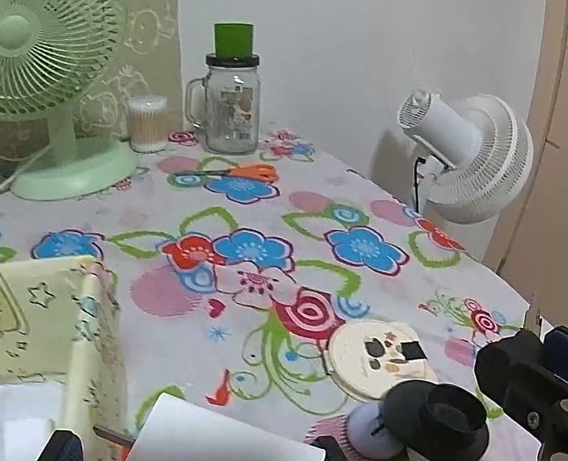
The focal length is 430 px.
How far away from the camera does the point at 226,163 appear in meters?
0.57

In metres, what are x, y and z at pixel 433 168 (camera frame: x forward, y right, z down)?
(0.828, 0.301, -0.133)

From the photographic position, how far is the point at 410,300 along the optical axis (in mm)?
359

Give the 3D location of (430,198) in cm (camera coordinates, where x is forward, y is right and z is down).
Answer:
(85.5, 30.2, -7.6)

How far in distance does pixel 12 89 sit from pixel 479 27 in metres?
1.03

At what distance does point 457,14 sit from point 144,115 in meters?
0.78

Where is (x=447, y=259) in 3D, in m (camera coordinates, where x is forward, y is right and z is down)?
(0.427, 0.171, 0.023)

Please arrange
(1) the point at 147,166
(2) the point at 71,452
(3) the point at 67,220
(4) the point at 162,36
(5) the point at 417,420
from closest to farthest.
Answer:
(2) the point at 71,452
(5) the point at 417,420
(3) the point at 67,220
(1) the point at 147,166
(4) the point at 162,36

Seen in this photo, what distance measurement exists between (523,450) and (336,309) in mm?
180

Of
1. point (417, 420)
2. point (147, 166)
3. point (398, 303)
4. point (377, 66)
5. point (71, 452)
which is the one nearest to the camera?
point (71, 452)

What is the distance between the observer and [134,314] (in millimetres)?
303

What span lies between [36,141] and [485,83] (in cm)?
106.2

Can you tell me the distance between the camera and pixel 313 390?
0.863 feet

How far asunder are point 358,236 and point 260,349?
193mm

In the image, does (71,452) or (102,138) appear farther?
(102,138)

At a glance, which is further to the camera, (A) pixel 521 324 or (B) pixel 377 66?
(B) pixel 377 66

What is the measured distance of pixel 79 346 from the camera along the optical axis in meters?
0.15

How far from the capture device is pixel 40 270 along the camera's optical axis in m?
0.19

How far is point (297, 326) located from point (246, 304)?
42 millimetres

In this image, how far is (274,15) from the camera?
680 millimetres

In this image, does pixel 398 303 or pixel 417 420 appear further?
pixel 398 303

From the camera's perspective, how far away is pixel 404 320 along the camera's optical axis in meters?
0.34

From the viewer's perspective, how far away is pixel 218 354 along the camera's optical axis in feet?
0.92
